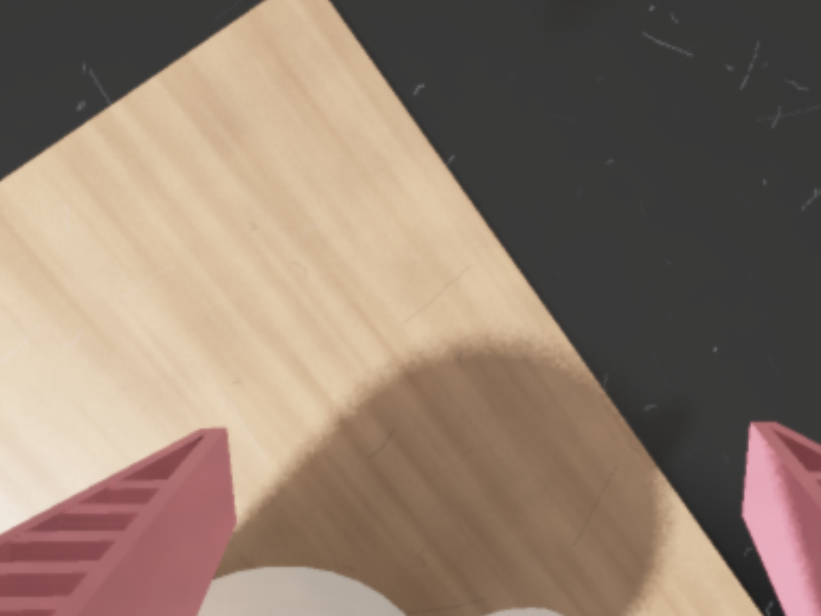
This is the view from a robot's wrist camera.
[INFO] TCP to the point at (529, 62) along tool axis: 14.5cm.
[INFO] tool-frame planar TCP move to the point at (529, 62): Right by 1.1cm, then up by 4.8cm.
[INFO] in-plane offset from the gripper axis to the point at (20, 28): Left by 10.9cm, then up by 5.6cm.
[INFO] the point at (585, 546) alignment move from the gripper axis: Right by 2.6cm, then down by 8.4cm.
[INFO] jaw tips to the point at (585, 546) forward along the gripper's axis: 12.1cm.
